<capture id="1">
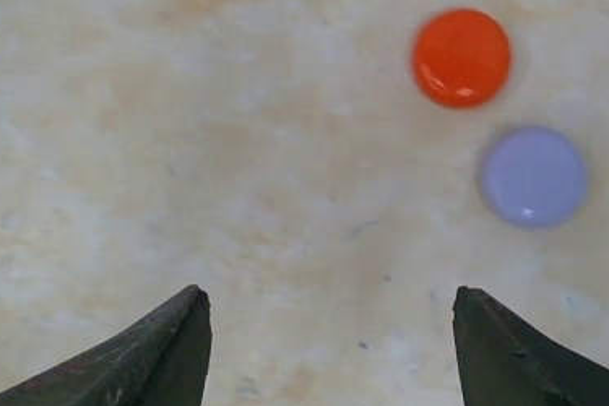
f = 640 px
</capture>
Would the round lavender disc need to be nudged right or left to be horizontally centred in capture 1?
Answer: Left
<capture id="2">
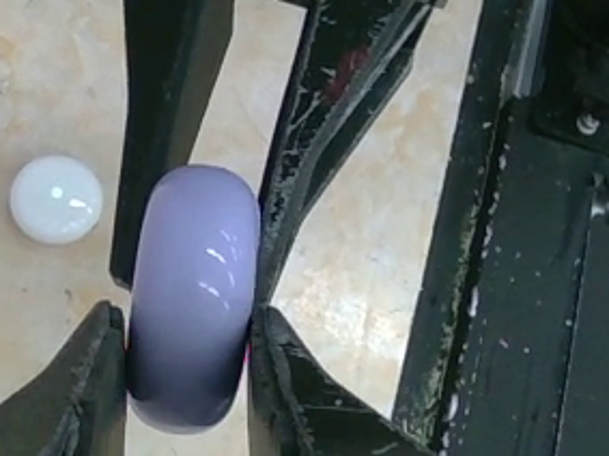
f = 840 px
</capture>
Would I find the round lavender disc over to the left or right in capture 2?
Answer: Left
